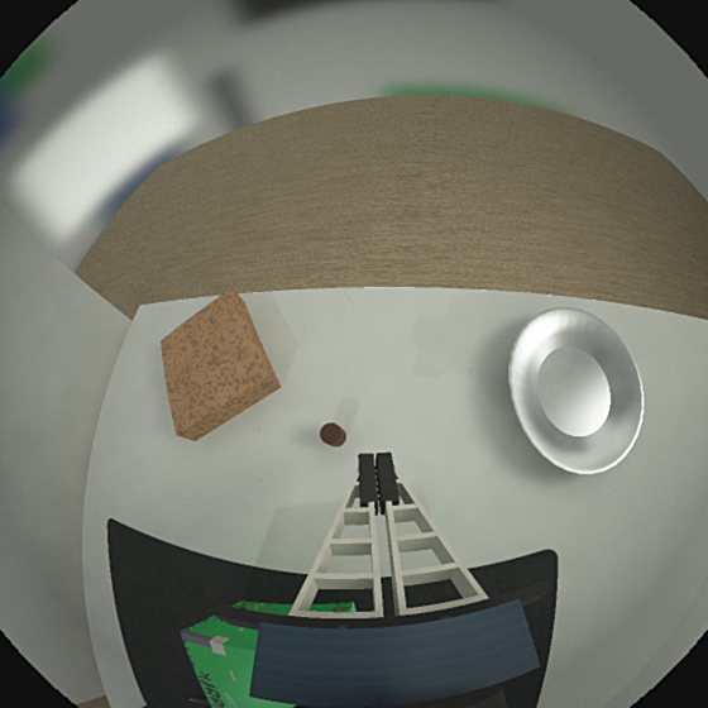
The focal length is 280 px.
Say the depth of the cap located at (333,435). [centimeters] Roughly 20.6 cm.
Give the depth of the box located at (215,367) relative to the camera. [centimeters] Roughly 24.1 cm.
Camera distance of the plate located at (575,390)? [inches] Roughly 7.6 in.
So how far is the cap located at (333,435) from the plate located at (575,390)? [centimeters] Roughly 21.6 cm.
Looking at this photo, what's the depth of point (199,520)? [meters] Roughly 0.208 m.
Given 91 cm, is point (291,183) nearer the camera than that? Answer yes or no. No.
